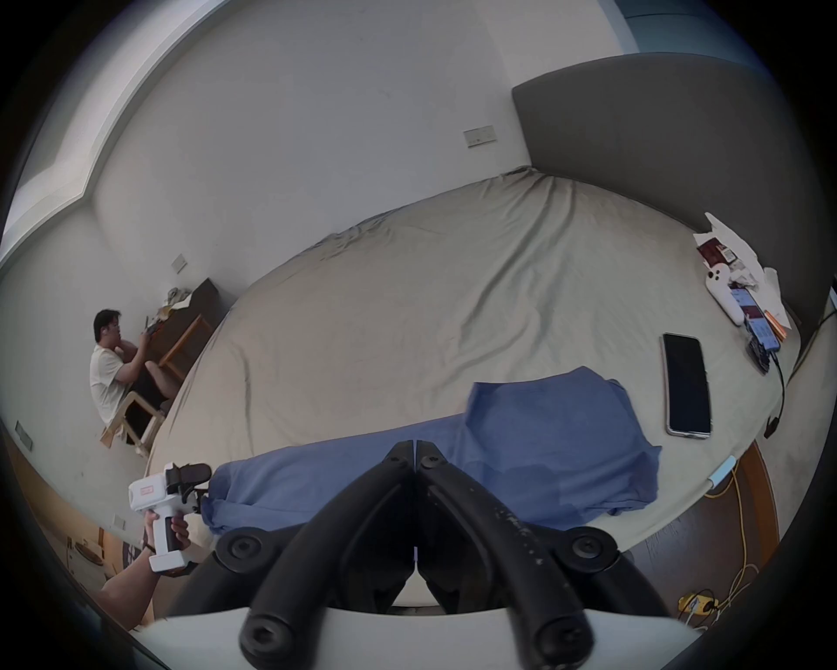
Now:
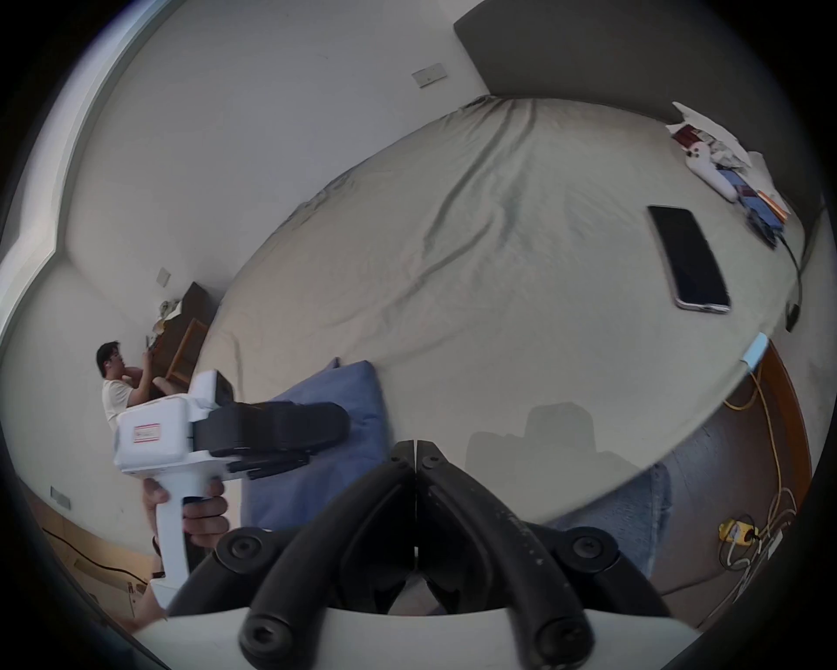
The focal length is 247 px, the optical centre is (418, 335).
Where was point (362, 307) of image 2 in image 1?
[394, 380]
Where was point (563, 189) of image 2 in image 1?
[593, 303]
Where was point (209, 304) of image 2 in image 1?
[218, 305]
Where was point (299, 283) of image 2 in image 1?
[325, 327]
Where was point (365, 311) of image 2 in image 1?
[398, 385]
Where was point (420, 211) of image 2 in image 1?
[458, 291]
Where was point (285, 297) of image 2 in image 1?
[308, 336]
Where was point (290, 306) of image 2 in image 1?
[313, 349]
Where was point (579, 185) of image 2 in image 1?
[608, 301]
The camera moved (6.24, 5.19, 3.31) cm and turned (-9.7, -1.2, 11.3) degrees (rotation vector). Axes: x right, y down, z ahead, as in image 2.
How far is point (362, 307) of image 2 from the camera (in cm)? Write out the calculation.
In image 1: (394, 380)
Lens distortion: small
Corrected for the turn = (394, 380) rotated by (9.7, 1.2, -11.3) degrees = (405, 341)
Parallax in x = 405 - 362 = 43 px
Pixels from centre = 405 - 418 = -13 px
Depth = (focal length * move right - pixels from centre * move ahead) / parallax = (247 * 6.24 - (-13) * 3.31) / 43 = (1541.28 - (-43.03)) / 43 = 1584.31 / 43 = 36.8 cm
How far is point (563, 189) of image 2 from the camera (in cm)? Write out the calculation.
In image 1: (593, 303)
Lens distortion: too large to triangulate
Depth ~ 29.0 cm
